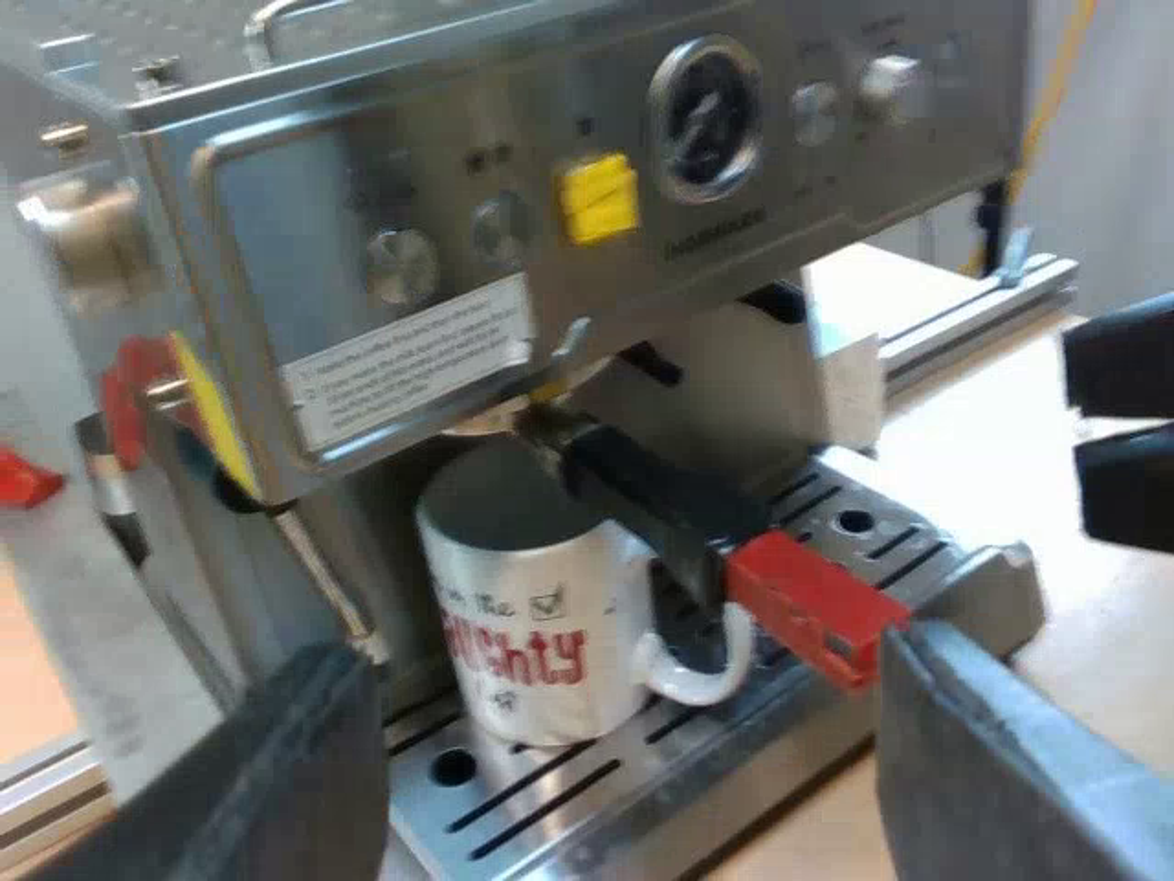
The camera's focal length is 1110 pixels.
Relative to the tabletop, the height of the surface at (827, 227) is 22.0 centimeters.
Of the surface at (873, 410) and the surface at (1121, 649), the surface at (1121, 649) is lower.
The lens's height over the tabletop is 34.8 centimeters.
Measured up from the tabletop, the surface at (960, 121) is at 24.3 centimeters.
